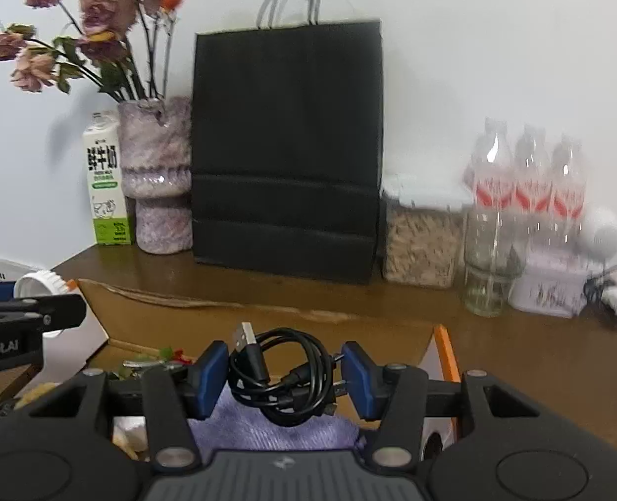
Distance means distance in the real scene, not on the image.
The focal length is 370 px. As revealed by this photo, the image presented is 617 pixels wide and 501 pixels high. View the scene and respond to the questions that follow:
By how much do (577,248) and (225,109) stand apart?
53.5 cm

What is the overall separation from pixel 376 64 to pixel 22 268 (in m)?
1.045

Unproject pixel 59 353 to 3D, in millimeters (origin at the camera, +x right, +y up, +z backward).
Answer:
(-216, -89, -258)

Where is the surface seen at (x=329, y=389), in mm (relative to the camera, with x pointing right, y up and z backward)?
(8, -50, -126)

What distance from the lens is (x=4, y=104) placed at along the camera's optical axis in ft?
2.148

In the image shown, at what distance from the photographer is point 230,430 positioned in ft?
0.586

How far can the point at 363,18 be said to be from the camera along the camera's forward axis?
44.9cm

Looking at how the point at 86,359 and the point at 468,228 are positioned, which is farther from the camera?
the point at 468,228

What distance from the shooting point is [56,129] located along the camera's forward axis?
64.2cm

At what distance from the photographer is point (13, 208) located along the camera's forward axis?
2.510 feet

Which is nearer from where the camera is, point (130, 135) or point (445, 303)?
point (445, 303)

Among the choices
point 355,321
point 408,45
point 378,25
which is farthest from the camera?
point 408,45

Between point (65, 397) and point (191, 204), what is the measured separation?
449 mm

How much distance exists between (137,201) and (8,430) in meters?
0.529

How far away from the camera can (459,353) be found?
1.099 ft

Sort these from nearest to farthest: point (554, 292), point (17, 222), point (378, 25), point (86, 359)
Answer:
point (86, 359)
point (378, 25)
point (554, 292)
point (17, 222)

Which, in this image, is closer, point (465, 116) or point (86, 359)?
point (86, 359)

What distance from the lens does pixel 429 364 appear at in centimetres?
24.7

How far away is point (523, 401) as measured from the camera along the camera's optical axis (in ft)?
0.236

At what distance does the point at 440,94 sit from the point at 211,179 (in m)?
0.341

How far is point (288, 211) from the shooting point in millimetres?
462

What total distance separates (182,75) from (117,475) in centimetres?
61.7

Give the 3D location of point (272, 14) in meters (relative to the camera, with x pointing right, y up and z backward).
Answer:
(-0.049, 0.358, -0.472)
